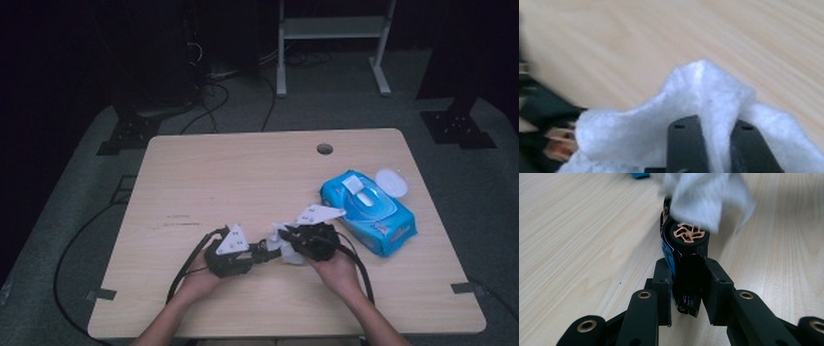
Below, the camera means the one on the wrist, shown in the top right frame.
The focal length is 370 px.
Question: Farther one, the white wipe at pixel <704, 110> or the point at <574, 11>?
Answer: The point at <574, 11> is further.

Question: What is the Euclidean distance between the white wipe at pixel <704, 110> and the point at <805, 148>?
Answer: I'd say 0.030 meters.

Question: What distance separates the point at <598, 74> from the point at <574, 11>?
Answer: It's about 0.074 meters.

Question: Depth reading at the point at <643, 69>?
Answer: Around 0.241 meters.

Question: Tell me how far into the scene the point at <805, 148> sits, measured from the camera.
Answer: 0.099 meters or so.

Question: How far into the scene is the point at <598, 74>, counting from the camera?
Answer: Estimated at 0.239 meters.

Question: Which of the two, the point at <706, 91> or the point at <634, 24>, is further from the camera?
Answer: The point at <634, 24> is further away.

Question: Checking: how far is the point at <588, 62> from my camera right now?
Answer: 0.247 meters.

